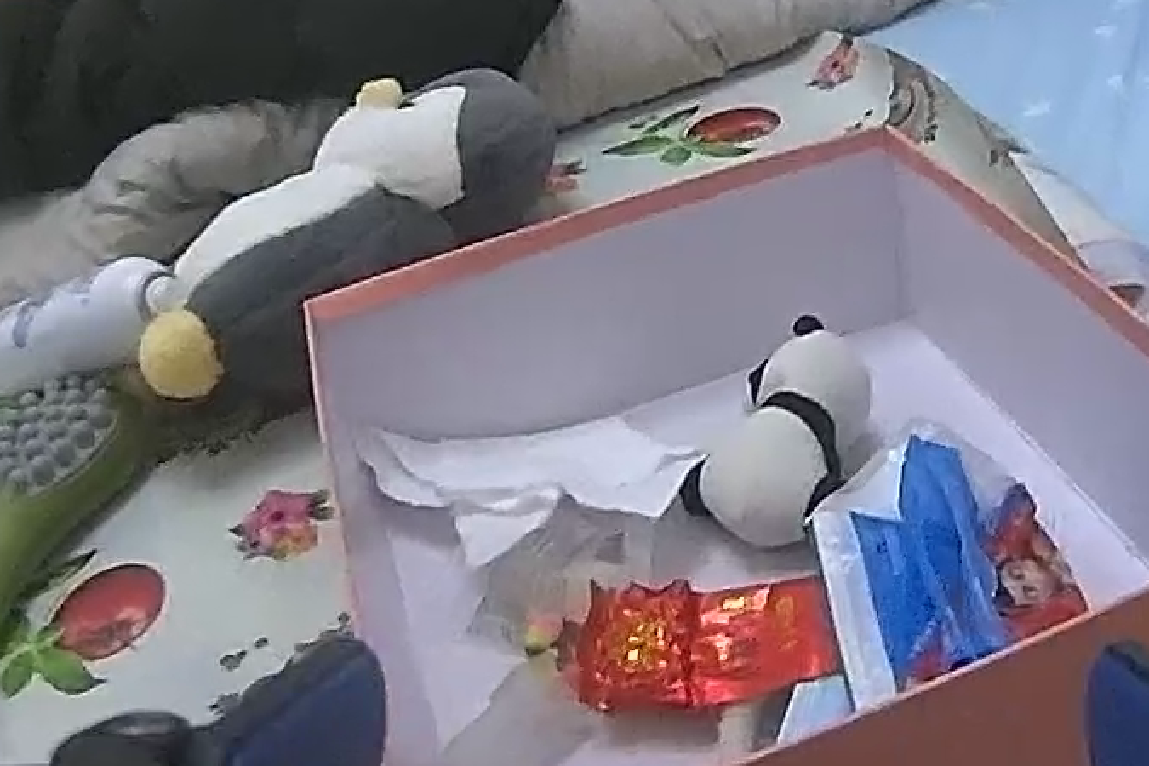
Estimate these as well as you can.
Give the pixel coordinates of the small panda plush. If something is missing from the image, reply none.
(795,446)
